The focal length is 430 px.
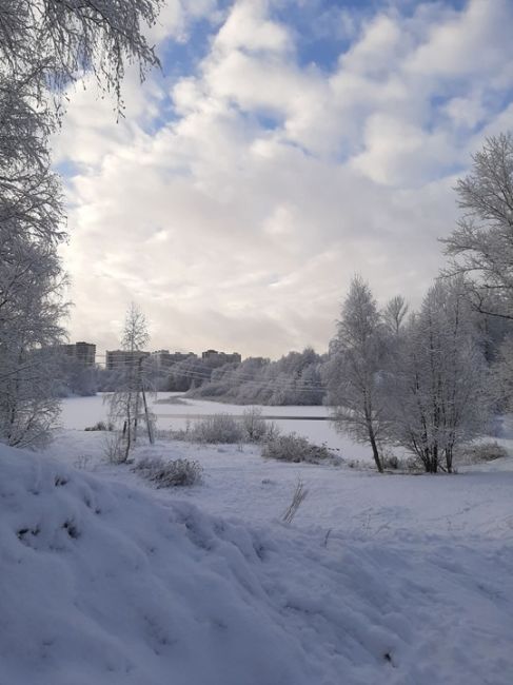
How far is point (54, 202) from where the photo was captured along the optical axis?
7.56 m

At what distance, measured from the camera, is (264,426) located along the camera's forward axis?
29.6 m

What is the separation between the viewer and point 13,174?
665 cm

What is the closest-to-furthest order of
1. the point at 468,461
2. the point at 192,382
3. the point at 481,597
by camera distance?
the point at 481,597 < the point at 468,461 < the point at 192,382

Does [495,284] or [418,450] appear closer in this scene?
[495,284]

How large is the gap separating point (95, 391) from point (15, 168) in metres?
59.9

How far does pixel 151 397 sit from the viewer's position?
23234mm

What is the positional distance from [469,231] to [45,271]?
1236cm

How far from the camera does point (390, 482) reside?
1366 centimetres

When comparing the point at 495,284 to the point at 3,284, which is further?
the point at 495,284

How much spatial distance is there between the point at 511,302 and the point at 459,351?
3663 mm

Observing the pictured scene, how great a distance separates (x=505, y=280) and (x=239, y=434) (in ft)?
65.0

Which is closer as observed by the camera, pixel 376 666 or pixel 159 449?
pixel 376 666

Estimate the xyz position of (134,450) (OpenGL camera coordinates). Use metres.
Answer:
(-5.96, -5.27, -20.81)

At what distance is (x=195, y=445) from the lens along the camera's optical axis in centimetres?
2503

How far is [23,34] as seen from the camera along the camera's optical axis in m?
4.28

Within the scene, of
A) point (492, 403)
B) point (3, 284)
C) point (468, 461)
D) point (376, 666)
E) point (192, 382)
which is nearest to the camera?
point (376, 666)

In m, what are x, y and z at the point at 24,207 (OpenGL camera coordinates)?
(-3.69, 2.15, -6.79)

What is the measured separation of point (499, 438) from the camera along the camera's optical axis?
26047mm

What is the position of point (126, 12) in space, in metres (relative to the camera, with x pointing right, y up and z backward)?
(-1.19, 3.03, -3.91)

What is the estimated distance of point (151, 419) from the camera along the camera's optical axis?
74.2 ft

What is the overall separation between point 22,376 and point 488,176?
15.5 metres

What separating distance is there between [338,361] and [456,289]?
564 centimetres
